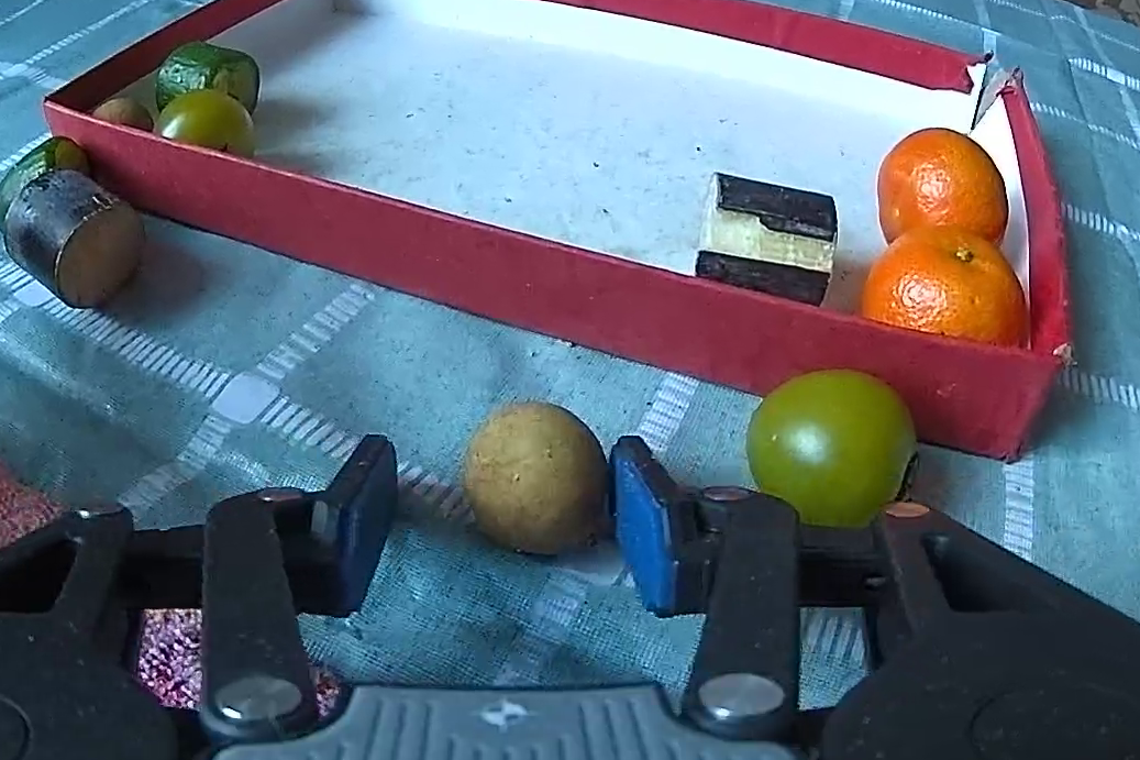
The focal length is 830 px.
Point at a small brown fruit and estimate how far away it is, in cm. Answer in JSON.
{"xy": [535, 478], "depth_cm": 14.7}
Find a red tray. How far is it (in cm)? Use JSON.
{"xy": [511, 264], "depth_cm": 19.6}
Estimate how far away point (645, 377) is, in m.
0.200
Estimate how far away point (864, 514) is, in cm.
14.6
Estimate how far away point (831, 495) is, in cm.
14.6
